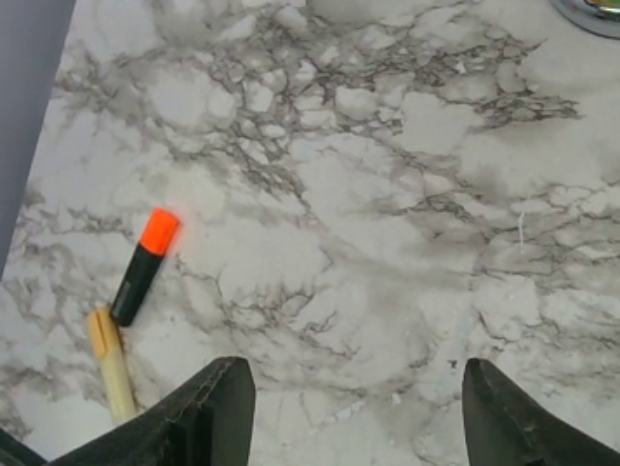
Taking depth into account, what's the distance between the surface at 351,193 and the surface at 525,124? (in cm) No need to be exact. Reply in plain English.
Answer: Roughly 13 cm.
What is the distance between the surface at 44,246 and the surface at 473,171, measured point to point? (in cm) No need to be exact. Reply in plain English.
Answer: 46 cm
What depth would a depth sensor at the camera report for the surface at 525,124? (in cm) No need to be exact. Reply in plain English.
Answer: I'd say 42 cm.
